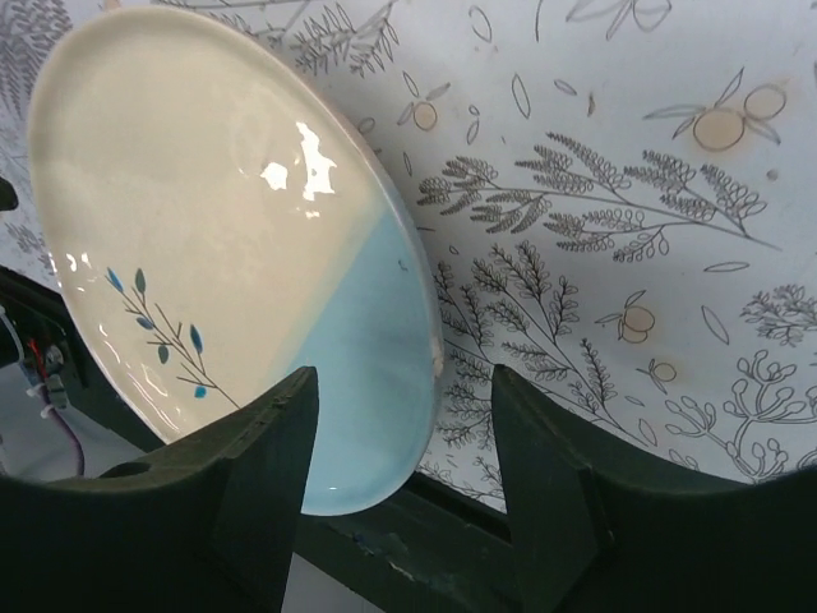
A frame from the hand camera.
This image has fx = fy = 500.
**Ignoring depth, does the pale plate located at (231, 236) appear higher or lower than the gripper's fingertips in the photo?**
higher

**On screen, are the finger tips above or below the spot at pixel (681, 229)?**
below

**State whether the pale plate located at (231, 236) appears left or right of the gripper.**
left

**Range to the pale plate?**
0.181 m

